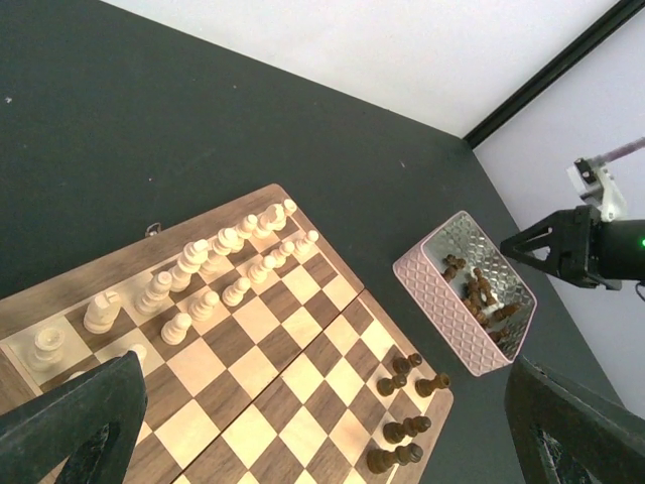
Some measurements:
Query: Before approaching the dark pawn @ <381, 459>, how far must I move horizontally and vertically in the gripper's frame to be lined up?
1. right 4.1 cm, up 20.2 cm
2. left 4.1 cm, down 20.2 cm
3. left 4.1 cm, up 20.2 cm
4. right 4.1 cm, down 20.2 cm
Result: 4.
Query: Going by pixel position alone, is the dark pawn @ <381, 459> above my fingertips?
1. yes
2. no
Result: 2.
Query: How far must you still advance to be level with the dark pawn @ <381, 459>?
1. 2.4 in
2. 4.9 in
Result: 2.
